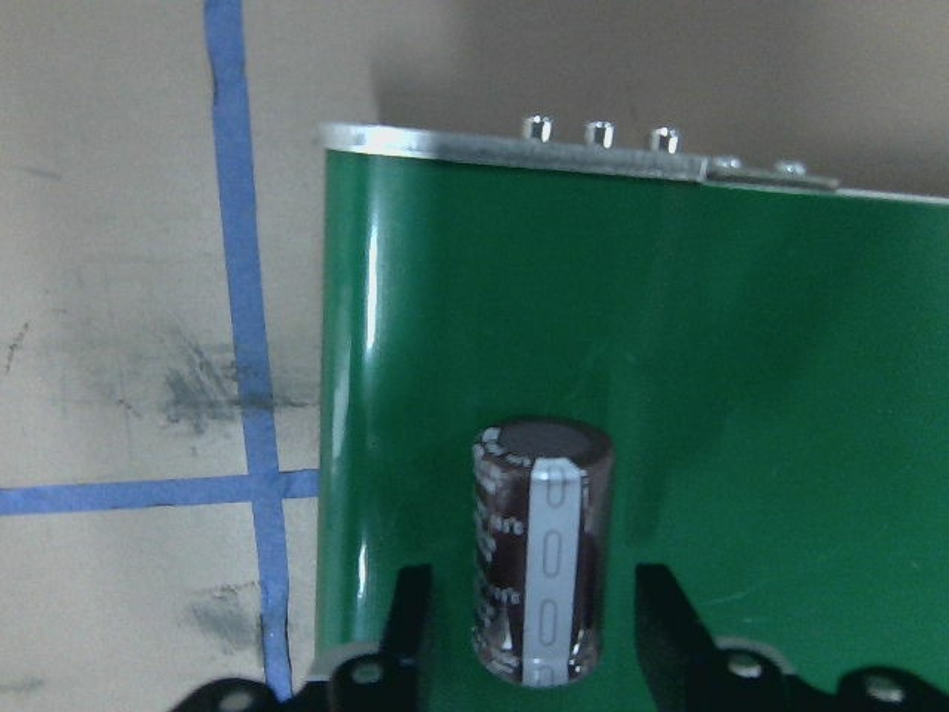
Check the distance from my fingertips to the capacitor at (x=541, y=470). Report lengths in cm. Round it. Return JSON.
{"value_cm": 5}

